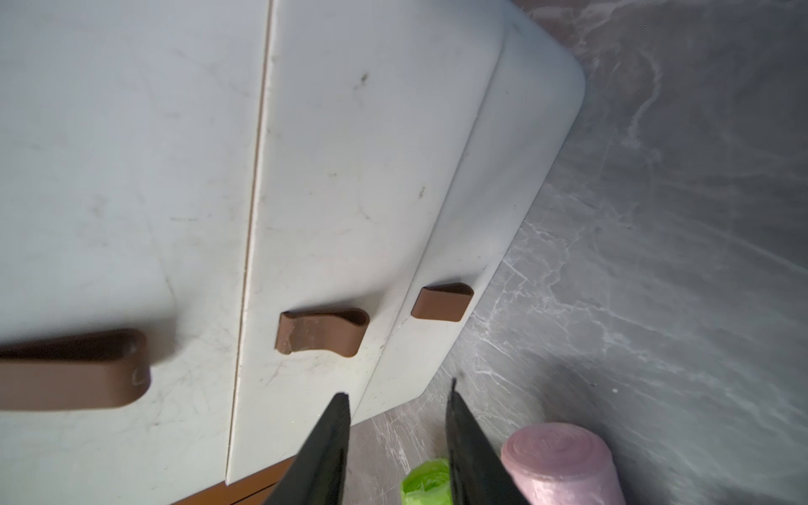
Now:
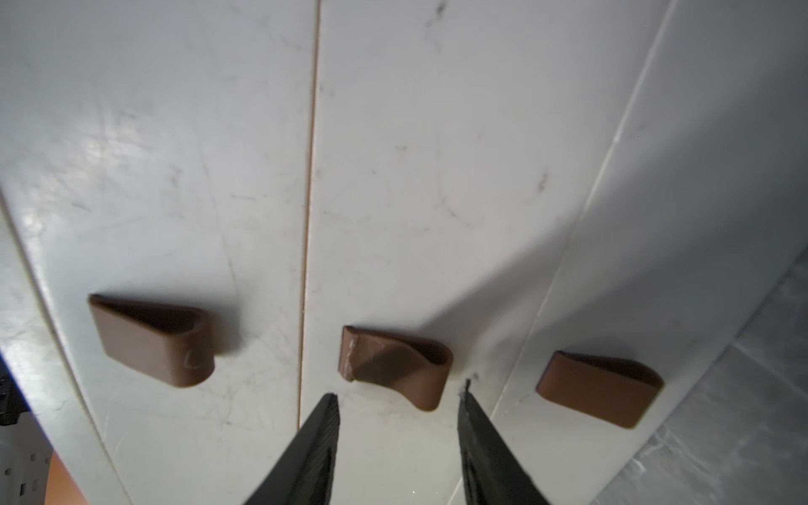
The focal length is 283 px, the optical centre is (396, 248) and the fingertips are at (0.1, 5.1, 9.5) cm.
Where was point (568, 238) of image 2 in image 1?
[435, 223]
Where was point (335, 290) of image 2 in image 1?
[275, 286]
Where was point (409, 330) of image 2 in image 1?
[334, 303]
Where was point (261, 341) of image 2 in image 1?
[200, 340]
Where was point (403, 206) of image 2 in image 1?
[332, 215]
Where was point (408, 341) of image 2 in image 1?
[336, 313]
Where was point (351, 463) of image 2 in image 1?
[281, 414]
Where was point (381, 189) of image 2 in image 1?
[315, 204]
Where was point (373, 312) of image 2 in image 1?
[307, 296]
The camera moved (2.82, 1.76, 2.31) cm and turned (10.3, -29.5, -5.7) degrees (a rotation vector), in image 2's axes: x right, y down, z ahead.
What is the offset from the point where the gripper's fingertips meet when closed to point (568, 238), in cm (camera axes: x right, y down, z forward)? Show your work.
In image 1: (435, 223)
Lens distortion: small
Without the rotation = (435, 223) rotated by (-10.3, 29.5, 5.7) degrees = (613, 289)
Shift in y = 289 − 238 = 51 px
Pixels from centre = 289 − 248 = 41 px
Depth = (focal length × move down − pixels from centre × move ahead) / shift = (283 × 1.76 − 41 × 2.31) / 51 = (498.08 − 94.71) / 51 = 403.37 / 51 = 7.9 cm
Right of the camera = (x − centre x) × depth / focal length = (568 − 396) × 7.9 / 283 = 4.8 cm
Down from the camera = (y − centre y) × depth / focal length = (238 − 248) × 7.9 / 283 = -0.3 cm
Offset = (right, down, depth) − fingertips = (4.8, -0.3, 7.9) − (0.1, 5.1, 9.5) = (4.7, -5.4, -1.6) cm
Would the fingertips close on that exact spot? no
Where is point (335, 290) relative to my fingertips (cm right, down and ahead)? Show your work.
In image 1: (275, 286)
Lens distortion: small
Without the rotation = (275, 286) rotated by (-10.3, 29.5, 5.7) degrees = (421, 331)
Shift in x = 421 − 335 = 86 px
Pixels from centre = 421 − 396 = 25 px
Depth = (focal length × move right − pixels from centre × move ahead) / shift = (283 × 2.82 − 25 × 2.31) / 86 = (798.06 − 57.75) / 86 = 740.31 / 86 = 8.6 cm
Right of the camera = (x − centre x) × depth / focal length = (335 − 396) × 8.6 / 283 = -1.9 cm
Down from the camera = (y − centre y) × depth / focal length = (290 − 248) × 8.6 / 283 = 1.3 cm
Offset = (right, down, depth) − fingertips = (-1.9, 1.3, 8.6) − (0.1, 5.1, 9.5) = (-2.0, -3.8, -0.9) cm
Would the fingertips close on that exact spot? no
